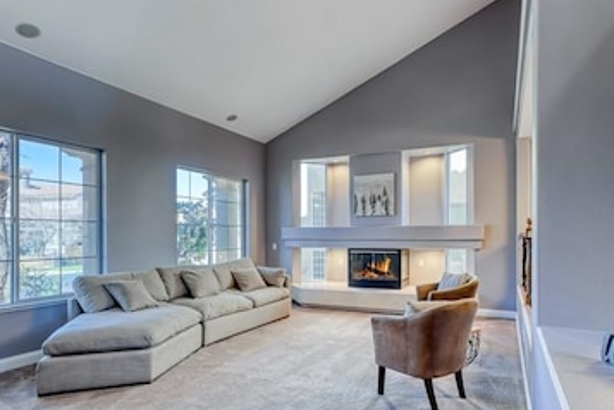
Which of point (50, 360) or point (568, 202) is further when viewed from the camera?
point (50, 360)

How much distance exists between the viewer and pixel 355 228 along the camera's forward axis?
713 centimetres

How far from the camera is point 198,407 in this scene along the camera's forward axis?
9.97ft

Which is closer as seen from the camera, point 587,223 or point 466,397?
point 587,223

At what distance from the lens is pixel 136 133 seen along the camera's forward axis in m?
5.73

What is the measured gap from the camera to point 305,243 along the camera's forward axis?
24.7 feet

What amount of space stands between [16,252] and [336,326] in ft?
11.9

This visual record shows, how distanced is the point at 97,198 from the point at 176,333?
7.00ft

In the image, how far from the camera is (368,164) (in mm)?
7305

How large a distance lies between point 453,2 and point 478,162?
88.5 inches

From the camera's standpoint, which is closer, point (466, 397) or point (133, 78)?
point (466, 397)

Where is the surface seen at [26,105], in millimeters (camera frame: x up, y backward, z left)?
(945, -4535, 2743)

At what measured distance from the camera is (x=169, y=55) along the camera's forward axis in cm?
526

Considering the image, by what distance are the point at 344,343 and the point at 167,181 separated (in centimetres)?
335

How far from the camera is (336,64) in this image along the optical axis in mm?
6548

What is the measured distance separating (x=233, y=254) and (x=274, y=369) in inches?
152

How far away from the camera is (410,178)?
7.24 m

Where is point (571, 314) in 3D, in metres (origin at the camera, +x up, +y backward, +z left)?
(-0.51, -1.88, -1.24)

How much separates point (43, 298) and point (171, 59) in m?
3.00

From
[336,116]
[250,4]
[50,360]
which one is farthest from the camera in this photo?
[336,116]

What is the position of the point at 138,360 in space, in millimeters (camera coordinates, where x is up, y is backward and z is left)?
(-1298, -3528, 1369)

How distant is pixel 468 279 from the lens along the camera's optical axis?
357 centimetres

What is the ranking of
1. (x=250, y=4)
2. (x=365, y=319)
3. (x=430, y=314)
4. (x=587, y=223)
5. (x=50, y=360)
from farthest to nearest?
(x=365, y=319) → (x=250, y=4) → (x=50, y=360) → (x=430, y=314) → (x=587, y=223)
